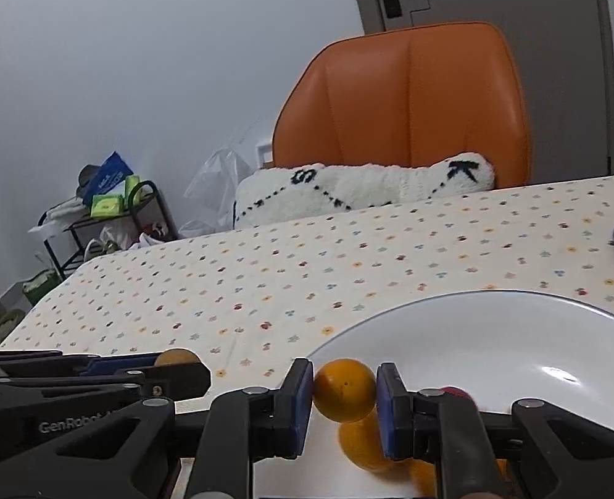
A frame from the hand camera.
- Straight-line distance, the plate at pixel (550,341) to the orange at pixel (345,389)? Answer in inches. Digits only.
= 5.6
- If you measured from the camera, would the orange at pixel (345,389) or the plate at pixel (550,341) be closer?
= orange
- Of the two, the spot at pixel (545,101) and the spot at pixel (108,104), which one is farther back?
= spot at pixel (108,104)
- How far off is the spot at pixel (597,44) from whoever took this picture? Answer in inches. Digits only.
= 50.6
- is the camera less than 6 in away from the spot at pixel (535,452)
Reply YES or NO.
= YES.
